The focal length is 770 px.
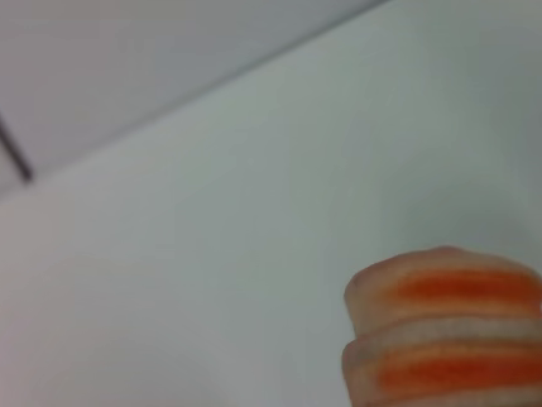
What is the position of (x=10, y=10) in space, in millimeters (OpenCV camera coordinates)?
(-96, -72, 296)

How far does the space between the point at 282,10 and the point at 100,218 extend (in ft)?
0.423

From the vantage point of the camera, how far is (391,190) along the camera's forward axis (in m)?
0.347

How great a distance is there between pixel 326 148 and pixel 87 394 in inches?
5.96

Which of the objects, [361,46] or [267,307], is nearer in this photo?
[267,307]

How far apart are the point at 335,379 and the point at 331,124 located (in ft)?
0.406

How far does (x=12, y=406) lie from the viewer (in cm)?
32.0

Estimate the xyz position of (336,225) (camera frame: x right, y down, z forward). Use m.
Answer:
(0.029, 0.010, 0.342)

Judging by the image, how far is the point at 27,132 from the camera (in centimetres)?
34.6

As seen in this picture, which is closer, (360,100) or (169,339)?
(169,339)

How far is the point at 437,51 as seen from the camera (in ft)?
1.250

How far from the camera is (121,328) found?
331 millimetres

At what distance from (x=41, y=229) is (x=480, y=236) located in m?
0.198

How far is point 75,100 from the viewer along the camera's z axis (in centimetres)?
34.6

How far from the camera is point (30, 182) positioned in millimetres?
370

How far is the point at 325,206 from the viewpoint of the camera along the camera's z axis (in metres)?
0.347

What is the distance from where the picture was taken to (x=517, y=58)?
374 millimetres

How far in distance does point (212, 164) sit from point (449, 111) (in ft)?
0.377

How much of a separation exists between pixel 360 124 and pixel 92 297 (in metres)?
0.146

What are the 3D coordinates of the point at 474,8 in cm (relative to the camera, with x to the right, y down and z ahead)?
(10.3, -9.9, 39.1)

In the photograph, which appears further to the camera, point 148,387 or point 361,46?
point 361,46
